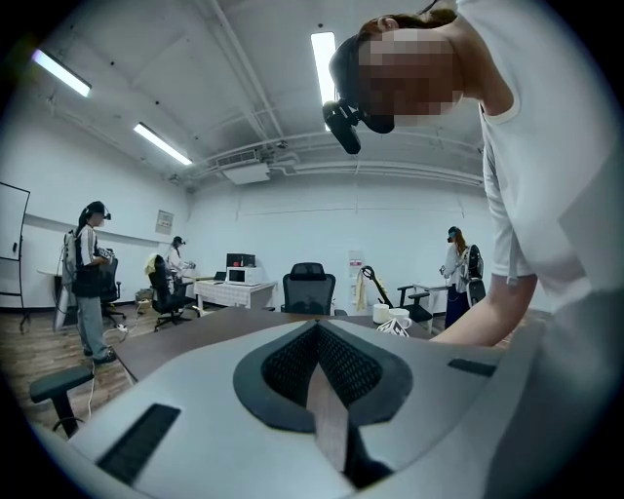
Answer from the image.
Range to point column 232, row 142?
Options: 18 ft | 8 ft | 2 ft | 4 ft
8 ft

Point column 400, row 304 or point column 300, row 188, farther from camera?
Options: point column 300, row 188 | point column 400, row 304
point column 300, row 188

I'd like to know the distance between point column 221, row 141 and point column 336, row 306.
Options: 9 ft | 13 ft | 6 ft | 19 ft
13 ft

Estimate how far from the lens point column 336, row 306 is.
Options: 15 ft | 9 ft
9 ft

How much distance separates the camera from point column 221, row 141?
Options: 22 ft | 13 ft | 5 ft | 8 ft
8 ft

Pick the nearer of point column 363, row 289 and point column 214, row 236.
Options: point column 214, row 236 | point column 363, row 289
point column 363, row 289

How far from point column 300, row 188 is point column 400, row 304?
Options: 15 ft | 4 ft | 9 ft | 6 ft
9 ft

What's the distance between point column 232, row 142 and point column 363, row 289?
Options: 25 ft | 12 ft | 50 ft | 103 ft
12 ft

